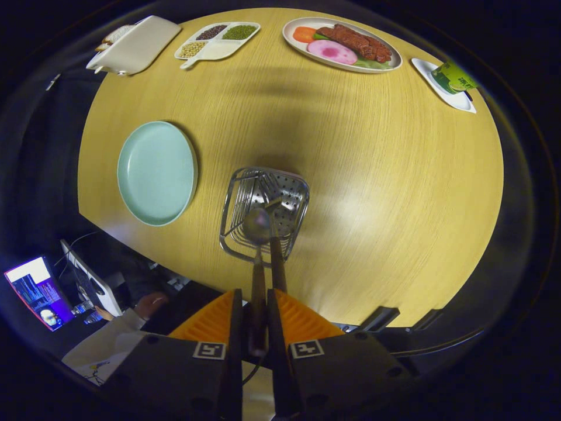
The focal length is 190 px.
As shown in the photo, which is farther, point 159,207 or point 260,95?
point 159,207

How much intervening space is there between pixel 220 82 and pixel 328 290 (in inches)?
16.72

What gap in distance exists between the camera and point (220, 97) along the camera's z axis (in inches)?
9.43

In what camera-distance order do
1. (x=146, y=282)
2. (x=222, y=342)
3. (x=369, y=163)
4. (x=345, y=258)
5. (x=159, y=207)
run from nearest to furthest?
(x=222, y=342)
(x=369, y=163)
(x=345, y=258)
(x=159, y=207)
(x=146, y=282)

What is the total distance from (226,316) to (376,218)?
9.00 inches

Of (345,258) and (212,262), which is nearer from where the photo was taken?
(345,258)

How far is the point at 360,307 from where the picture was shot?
27.9 cm

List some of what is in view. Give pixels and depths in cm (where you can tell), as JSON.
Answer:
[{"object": "wire cutlery holder", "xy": [294, 193]}, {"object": "white tray", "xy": [219, 51]}, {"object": "pale green plate", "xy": [157, 172], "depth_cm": 28.2}, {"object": "green packet", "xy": [452, 82]}, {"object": "fork", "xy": [277, 264]}, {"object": "lit screen", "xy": [40, 290]}]

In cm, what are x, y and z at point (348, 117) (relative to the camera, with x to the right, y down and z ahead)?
(9.6, -14.3, 21.9)

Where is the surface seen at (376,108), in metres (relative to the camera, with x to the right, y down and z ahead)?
(0.141, -0.164, 0.207)

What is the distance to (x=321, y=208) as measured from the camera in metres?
0.253

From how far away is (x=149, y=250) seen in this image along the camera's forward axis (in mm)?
342

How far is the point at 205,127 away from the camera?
25.6 centimetres

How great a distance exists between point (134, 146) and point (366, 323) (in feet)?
1.937

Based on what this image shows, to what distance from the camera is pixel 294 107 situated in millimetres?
228

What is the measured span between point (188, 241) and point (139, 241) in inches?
6.15

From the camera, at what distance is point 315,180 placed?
0.810ft

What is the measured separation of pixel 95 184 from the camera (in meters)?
0.330
